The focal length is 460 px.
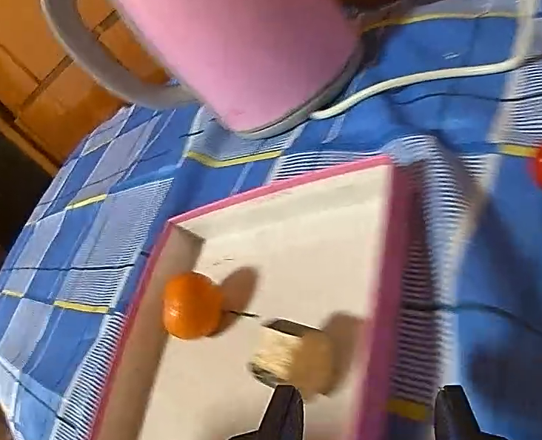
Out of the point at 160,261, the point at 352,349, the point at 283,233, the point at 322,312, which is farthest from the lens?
the point at 160,261

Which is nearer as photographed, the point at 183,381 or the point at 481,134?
the point at 481,134

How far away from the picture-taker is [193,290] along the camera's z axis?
26.1cm

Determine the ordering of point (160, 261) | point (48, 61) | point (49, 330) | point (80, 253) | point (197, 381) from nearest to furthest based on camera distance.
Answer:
point (197, 381), point (160, 261), point (49, 330), point (80, 253), point (48, 61)

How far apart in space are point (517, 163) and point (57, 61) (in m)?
0.979

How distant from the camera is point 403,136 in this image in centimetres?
26.3

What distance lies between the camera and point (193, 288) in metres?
0.261

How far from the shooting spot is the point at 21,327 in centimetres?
56.0

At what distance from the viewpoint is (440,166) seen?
0.223 metres

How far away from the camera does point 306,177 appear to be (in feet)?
0.859

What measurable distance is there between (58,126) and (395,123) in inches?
47.03

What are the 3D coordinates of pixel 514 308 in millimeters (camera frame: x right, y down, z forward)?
(92, 32, 153)

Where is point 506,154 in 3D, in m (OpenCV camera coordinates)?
(0.123, -0.038, 0.219)

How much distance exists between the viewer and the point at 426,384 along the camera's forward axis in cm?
17.3

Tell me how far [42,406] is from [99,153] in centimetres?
49.7

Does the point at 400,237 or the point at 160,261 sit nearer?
the point at 400,237

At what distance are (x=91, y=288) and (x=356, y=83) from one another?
0.331m

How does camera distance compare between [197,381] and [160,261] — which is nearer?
[197,381]

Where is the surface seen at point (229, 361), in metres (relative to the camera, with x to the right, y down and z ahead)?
(-0.025, 0.080, 0.252)

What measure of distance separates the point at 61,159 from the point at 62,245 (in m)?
0.974

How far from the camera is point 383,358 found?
0.579 feet

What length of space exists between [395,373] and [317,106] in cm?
23.2

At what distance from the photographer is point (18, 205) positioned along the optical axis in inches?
107.67
